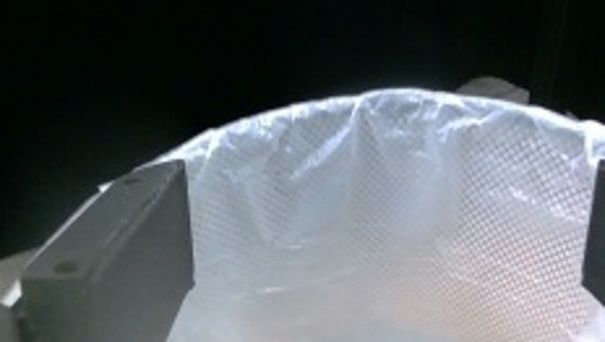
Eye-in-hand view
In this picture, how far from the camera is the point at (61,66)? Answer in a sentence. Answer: Measured from the camera, the point at (61,66) is 41.0 in away.
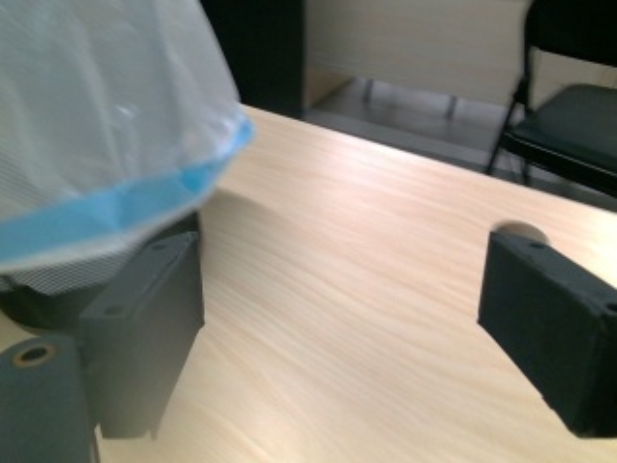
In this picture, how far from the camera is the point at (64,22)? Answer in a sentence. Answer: Measured from the camera, the point at (64,22) is 7.6 in away.
